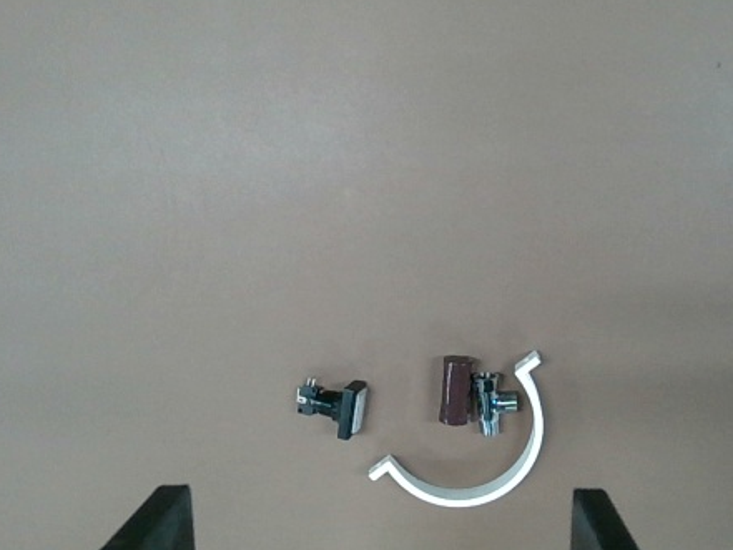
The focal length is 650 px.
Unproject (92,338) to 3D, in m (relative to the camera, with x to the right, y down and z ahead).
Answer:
(-0.273, 0.063, 0.667)

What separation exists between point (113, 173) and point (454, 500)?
0.455 metres

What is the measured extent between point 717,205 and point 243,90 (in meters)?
0.449

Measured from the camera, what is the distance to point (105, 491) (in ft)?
2.247

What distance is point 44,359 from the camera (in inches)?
26.67

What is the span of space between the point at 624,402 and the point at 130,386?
48.7 cm

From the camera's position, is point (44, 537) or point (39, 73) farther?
point (44, 537)

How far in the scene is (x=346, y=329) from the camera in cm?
62.6

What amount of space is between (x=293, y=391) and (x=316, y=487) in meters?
0.101

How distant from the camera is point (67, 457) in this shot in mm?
687

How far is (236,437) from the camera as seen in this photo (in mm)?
657

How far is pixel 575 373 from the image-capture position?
59.6 cm

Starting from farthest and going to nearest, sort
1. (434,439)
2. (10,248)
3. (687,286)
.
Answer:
1. (10,248)
2. (434,439)
3. (687,286)

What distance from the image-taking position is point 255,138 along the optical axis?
0.618 meters

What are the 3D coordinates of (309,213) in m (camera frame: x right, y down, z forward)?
(-0.052, -0.058, 0.619)

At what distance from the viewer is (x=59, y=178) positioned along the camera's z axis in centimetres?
65.2

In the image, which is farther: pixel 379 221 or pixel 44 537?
pixel 44 537

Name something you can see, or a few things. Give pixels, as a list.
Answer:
- white C-shaped ring (502, 486)
